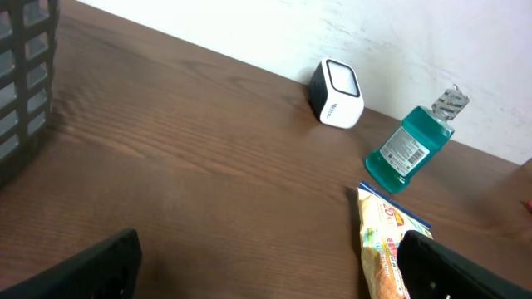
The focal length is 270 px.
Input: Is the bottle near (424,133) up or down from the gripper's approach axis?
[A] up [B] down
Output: [B]
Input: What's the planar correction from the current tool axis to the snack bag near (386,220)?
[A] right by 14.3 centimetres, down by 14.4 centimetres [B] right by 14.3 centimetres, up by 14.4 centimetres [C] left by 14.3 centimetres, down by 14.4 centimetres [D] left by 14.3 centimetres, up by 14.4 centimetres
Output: [A]
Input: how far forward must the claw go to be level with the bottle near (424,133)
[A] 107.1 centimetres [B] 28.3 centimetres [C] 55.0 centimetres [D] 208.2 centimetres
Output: [B]
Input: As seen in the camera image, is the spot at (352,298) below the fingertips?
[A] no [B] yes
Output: [B]
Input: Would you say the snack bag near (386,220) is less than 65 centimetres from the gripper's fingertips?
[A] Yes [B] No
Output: [A]
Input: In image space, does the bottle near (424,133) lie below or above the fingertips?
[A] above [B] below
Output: [A]
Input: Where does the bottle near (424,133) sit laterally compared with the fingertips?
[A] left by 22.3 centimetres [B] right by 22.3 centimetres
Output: [B]
